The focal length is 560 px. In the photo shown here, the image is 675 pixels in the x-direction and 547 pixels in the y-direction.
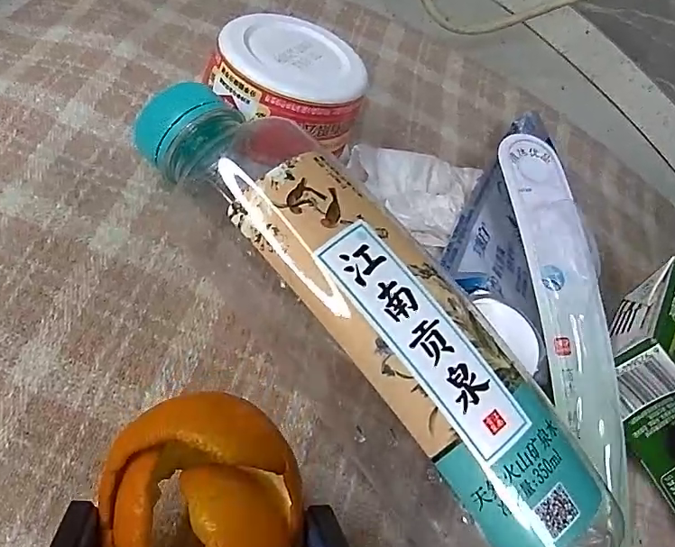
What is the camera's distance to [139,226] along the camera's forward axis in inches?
6.87

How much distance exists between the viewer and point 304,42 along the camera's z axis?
0.645 feet

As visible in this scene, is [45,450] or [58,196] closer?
[45,450]

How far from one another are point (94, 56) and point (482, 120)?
20.1cm

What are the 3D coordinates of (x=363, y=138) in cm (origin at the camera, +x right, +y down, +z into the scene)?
(1.3, -6.0, 24.4)

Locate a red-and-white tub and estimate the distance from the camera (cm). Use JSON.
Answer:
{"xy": [290, 80], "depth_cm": 17.9}

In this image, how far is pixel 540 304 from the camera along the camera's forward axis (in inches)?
7.06

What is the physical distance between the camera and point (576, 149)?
0.325 metres

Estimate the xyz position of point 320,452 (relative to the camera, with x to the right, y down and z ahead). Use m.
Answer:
(-0.004, 0.051, 0.155)

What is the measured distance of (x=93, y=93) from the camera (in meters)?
0.201

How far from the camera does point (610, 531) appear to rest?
0.118 metres

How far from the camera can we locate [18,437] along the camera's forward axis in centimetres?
12.2

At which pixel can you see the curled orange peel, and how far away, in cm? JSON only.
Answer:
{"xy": [202, 526], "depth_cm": 9.1}

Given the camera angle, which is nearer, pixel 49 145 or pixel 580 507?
pixel 580 507

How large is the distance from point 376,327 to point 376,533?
64 mm

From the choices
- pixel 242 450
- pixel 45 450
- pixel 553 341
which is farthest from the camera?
pixel 553 341

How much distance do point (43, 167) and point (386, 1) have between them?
0.294 m

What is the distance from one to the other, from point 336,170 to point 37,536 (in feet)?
0.400

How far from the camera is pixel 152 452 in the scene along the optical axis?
9.8 cm
